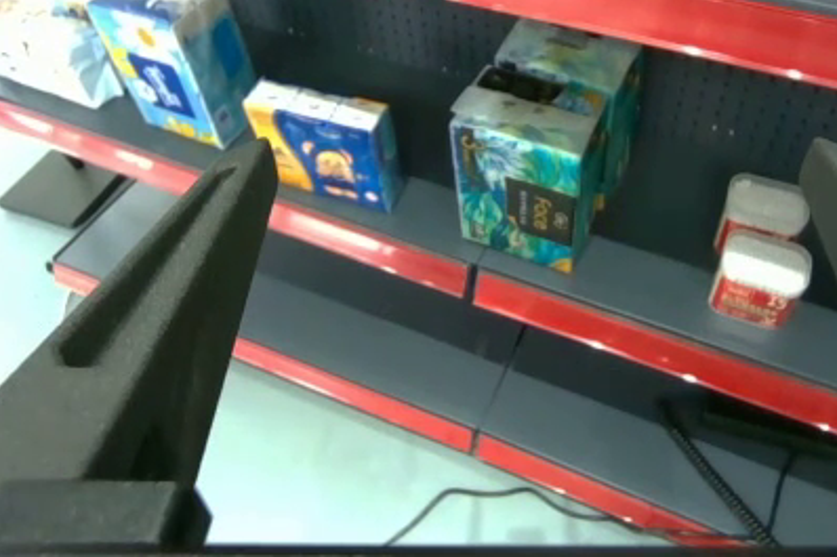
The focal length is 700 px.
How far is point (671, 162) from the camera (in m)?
0.83
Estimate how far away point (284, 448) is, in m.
1.08
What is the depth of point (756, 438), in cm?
97.3
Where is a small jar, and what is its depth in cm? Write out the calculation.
Pixel: (760, 282)
Endpoints: (720, 267), (802, 292)
Size in the image = sqrt((802 - 720)^2 + (292 - 267)^2) = 86 px
True size ≈ 7.8 cm
Depth = focal length * true size / size in the image = 700 * 7.8 / 86 = 63.5 cm
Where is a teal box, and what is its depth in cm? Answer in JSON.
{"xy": [171, 38], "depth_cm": 73.2}
